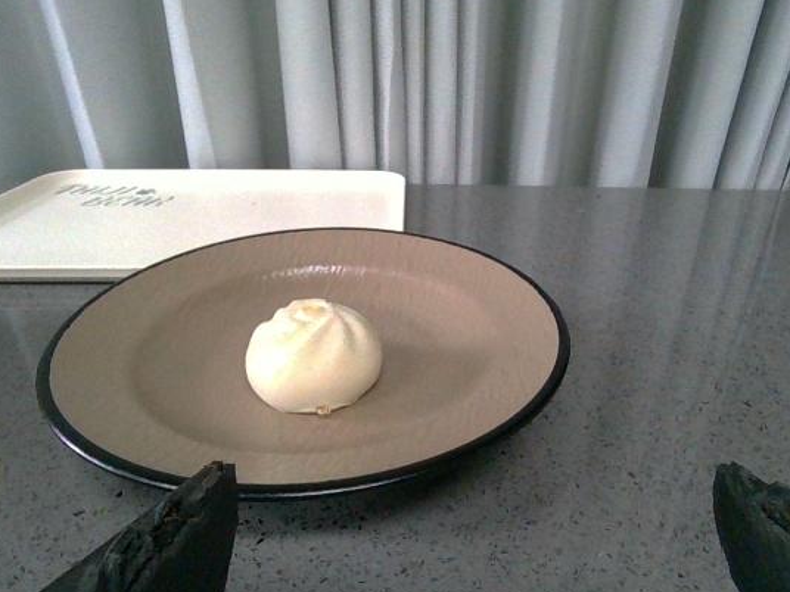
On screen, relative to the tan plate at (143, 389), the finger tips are lower.
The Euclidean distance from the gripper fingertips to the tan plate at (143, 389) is 0.195 m.
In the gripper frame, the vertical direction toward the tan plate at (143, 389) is down.
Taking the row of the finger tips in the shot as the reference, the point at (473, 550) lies below it.
